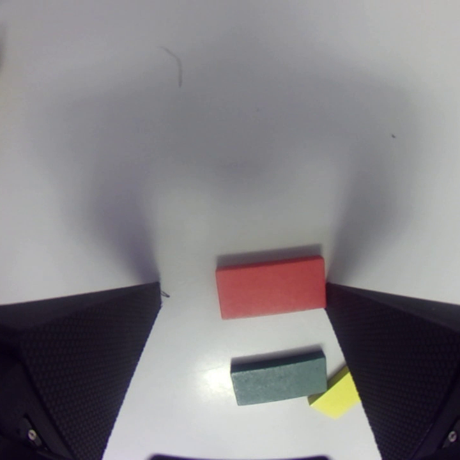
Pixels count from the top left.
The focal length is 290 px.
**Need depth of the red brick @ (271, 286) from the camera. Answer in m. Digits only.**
0.105

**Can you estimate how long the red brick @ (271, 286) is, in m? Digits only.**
0.040

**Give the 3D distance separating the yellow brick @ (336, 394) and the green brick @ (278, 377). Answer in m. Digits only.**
0.031

